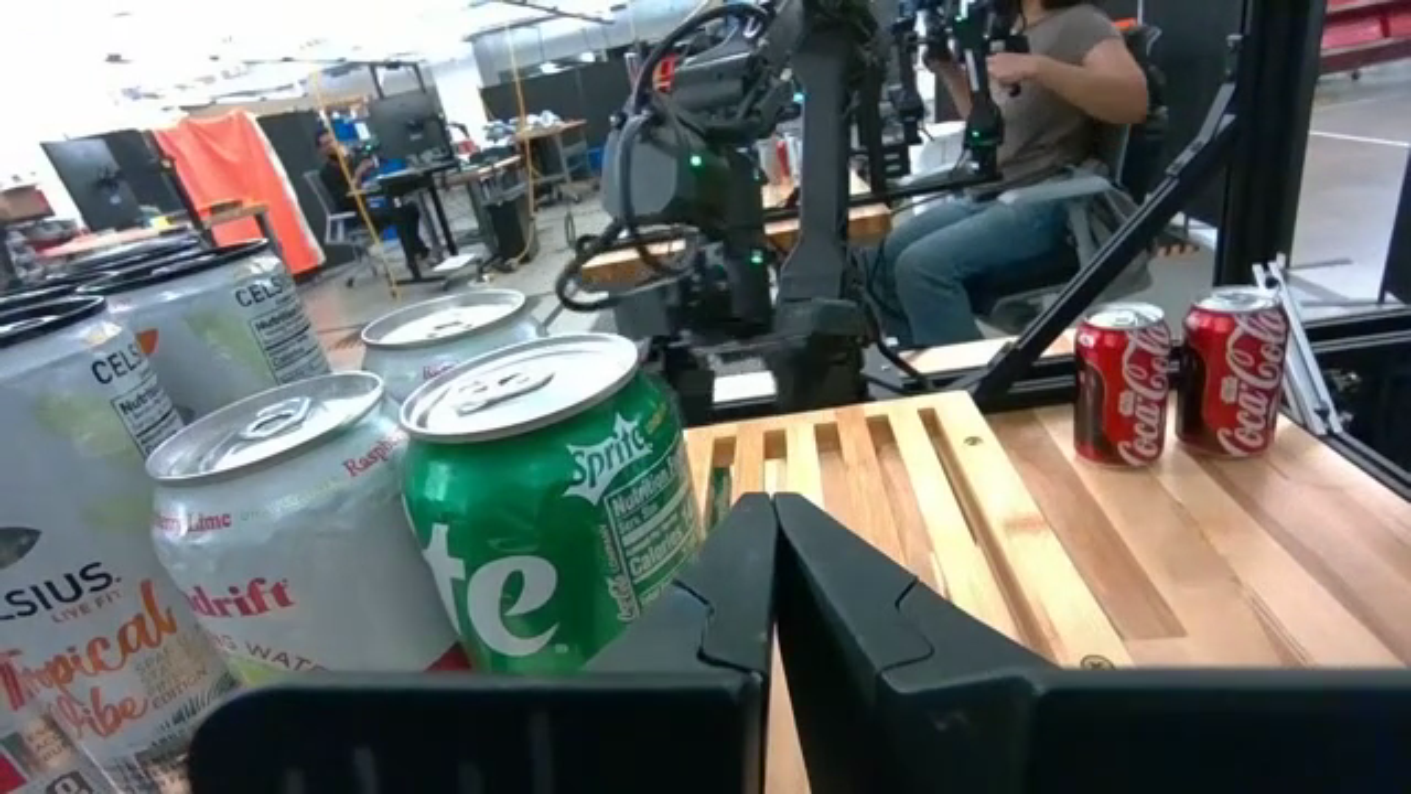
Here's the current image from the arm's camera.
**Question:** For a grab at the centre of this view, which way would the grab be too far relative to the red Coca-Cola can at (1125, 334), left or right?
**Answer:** left

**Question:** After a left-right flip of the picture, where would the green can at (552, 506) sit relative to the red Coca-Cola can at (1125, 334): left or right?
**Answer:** right

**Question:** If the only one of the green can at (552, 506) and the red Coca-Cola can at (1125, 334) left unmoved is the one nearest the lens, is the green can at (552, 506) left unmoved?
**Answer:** yes

